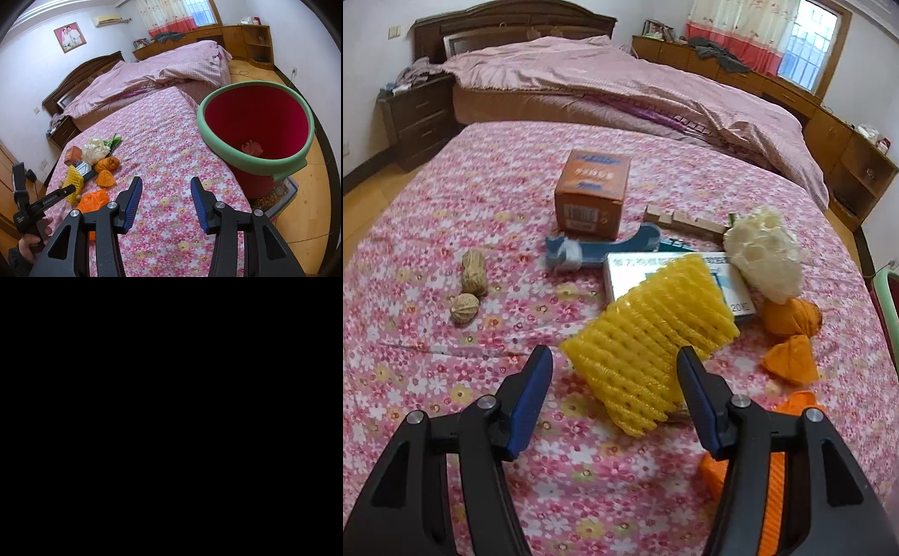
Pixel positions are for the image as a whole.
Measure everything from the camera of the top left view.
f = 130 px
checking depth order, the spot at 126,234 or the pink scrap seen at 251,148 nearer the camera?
The spot at 126,234
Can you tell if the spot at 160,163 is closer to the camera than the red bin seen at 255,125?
Yes
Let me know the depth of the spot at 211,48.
108.4 cm
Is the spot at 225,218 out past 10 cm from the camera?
No
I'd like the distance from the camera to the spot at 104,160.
24.1 cm
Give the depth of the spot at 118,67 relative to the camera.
219.0 cm
